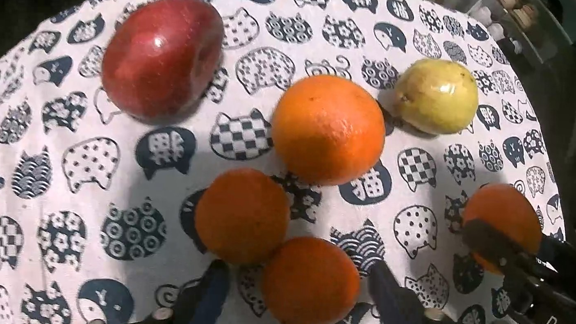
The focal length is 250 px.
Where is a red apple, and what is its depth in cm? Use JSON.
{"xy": [162, 58], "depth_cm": 8.6}
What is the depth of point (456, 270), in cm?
15.8
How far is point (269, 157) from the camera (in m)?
0.150
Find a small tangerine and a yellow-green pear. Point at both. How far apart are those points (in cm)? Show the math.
Small tangerine: pixel (310, 282), depth ~ 9.9 cm
Yellow-green pear: pixel (437, 101), depth ~ 13.6 cm
Offset across the image ~ 12.8 cm
Depth offset = 13.6 - 9.9 = 3.7 cm
Total distance = sqrt(offset across the image**2 + depth offset**2) = sqrt(12.8**2 + 3.7**2) = 13.3 cm
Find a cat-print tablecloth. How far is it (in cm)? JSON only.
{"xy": [94, 166], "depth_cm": 11.4}
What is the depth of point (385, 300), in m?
0.085
